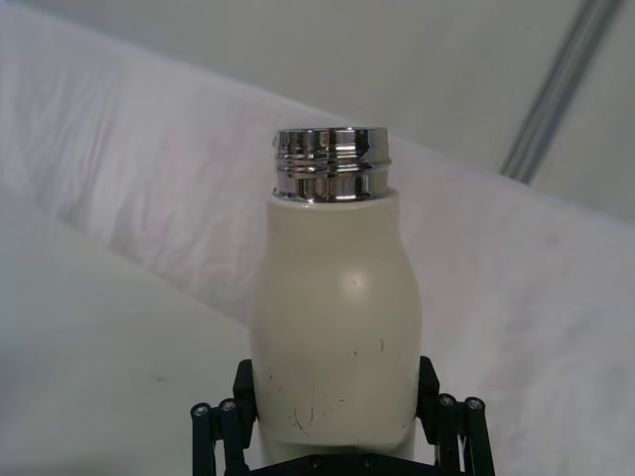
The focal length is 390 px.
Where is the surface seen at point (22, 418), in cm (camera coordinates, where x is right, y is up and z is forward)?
(-23.2, -14.3, 30.6)

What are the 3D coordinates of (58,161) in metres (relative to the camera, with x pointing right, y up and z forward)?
(-0.483, 0.143, 0.732)

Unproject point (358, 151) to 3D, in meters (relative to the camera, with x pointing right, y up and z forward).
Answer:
(0.013, 0.027, 0.122)

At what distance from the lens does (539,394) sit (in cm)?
48.3

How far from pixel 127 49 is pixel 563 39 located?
71.4cm

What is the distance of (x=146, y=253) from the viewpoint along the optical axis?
68.0 centimetres

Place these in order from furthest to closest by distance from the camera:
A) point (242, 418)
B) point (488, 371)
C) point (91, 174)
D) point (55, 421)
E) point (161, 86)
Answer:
point (91, 174) > point (161, 86) > point (488, 371) > point (55, 421) > point (242, 418)

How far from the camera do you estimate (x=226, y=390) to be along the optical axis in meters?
0.415

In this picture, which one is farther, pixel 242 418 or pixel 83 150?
pixel 83 150

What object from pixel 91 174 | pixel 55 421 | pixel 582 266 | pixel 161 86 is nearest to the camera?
pixel 55 421

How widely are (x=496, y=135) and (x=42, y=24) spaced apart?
831mm

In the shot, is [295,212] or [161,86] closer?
[295,212]

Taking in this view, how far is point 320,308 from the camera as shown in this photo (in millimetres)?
124

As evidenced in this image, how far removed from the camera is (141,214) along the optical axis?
67.6cm

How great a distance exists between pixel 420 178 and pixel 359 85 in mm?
343

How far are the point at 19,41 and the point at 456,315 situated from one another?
0.896 meters

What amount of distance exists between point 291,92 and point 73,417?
68.5 centimetres

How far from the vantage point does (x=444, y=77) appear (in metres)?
0.704

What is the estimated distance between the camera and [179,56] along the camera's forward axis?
0.908m

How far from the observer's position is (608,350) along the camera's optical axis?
1.490ft

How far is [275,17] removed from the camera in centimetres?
81.5

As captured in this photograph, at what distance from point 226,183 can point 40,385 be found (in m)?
0.357

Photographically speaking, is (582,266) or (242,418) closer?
(242,418)
